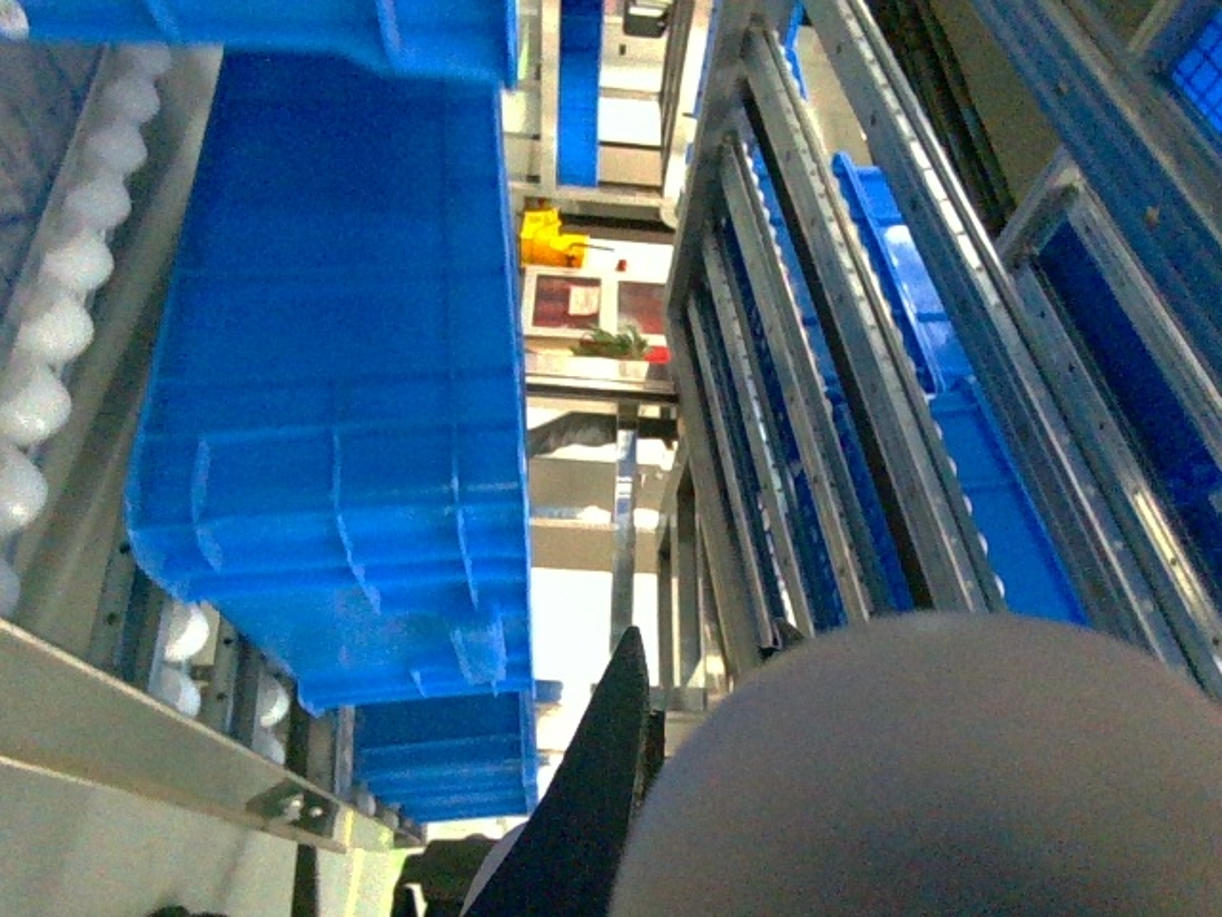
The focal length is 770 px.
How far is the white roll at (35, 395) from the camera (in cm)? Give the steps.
Actual size ≈ 3.7 cm
Endpoints: (35, 358), (35, 444)
Apparent size = 444 − 358 = 86 px
Distance = focal length × actual size ÷ apparent size = 770 × 3.7 ÷ 86 = 33.1 cm
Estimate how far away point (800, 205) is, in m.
0.89
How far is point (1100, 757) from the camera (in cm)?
6.6
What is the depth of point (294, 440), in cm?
31.4
